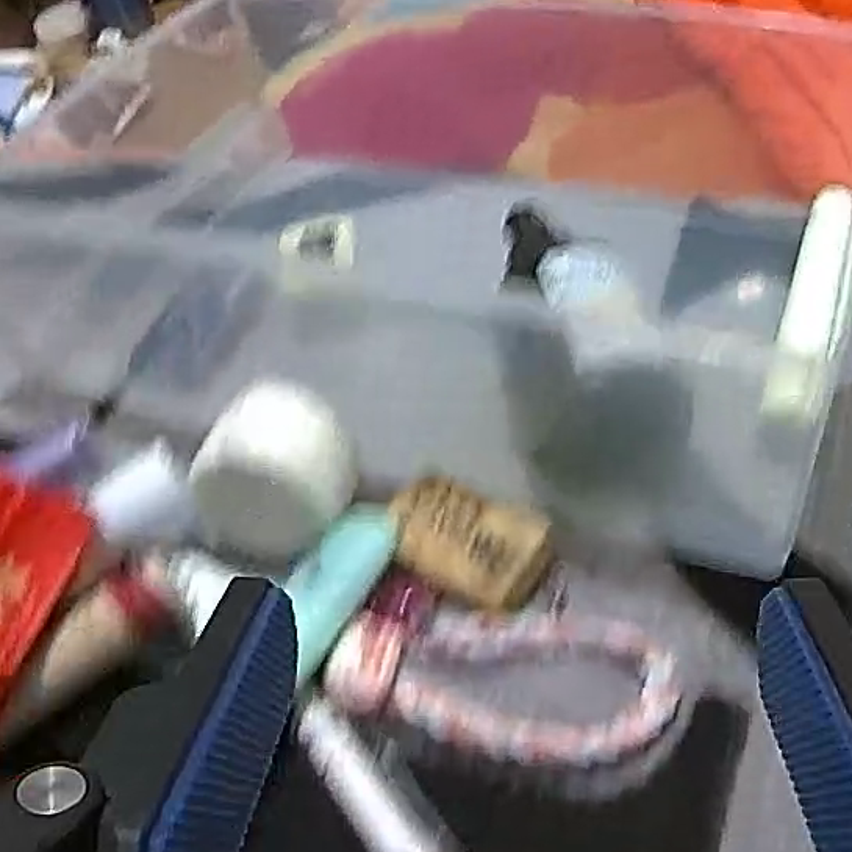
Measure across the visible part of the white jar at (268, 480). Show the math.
Physical size ≈ 3.7 cm
Edge pixels: (212, 427), (324, 532)
Apparent size = √((324 − 212)² + (532 − 427)²) = 154 px
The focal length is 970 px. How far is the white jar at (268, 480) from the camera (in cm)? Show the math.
Distance = focal length × physical size ÷ apparent size = 970 × 3.7 ÷ 154 = 23.3 cm
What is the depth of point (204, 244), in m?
0.220
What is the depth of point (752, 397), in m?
0.187
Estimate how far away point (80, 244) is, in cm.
23.5
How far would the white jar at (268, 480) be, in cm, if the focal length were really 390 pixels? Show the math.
Distance = focal length × physical size ÷ apparent size = 390 × 3.7 ÷ 154 = 9.4 cm
